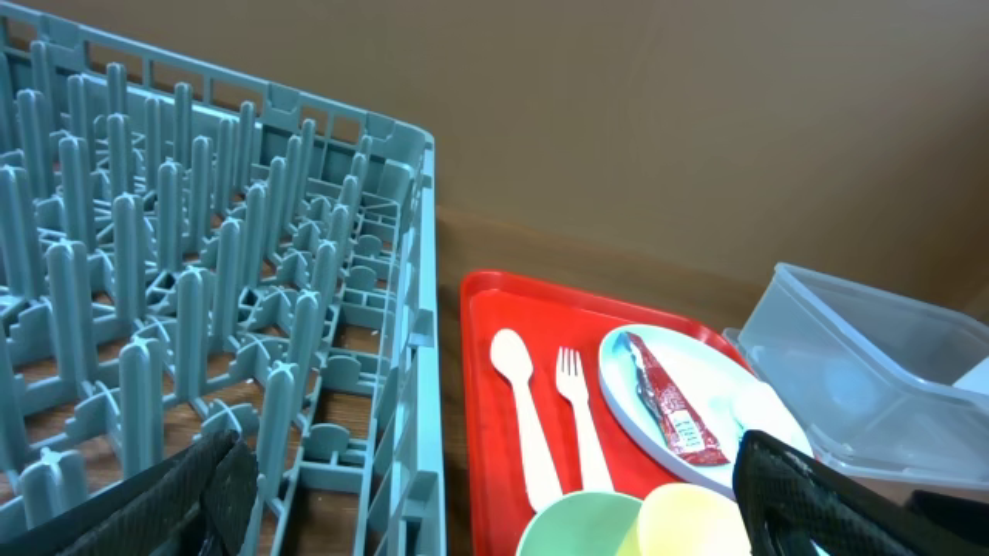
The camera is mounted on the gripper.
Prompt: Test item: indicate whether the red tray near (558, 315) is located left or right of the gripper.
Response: Hmm, right.

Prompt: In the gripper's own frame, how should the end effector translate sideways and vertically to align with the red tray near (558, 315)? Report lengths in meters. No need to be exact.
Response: To line the gripper up with the red tray near (558, 315) in its own frame, it should move 0.06 m to the right and 0.17 m down.

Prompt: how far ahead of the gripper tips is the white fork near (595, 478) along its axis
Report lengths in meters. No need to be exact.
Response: It's 0.16 m.

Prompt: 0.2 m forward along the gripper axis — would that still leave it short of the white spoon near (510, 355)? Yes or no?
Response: yes

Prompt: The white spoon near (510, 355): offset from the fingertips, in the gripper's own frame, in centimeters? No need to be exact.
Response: In the end effector's own frame, reaching the white spoon near (510, 355) takes a move of 1 cm to the right, 15 cm down and 25 cm forward.

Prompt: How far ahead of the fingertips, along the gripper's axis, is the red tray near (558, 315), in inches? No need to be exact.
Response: Approx. 14 in.

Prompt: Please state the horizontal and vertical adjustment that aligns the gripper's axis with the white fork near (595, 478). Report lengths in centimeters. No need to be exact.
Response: To center the white fork near (595, 478) on the tool axis, the gripper moves 6 cm to the right and 18 cm down.

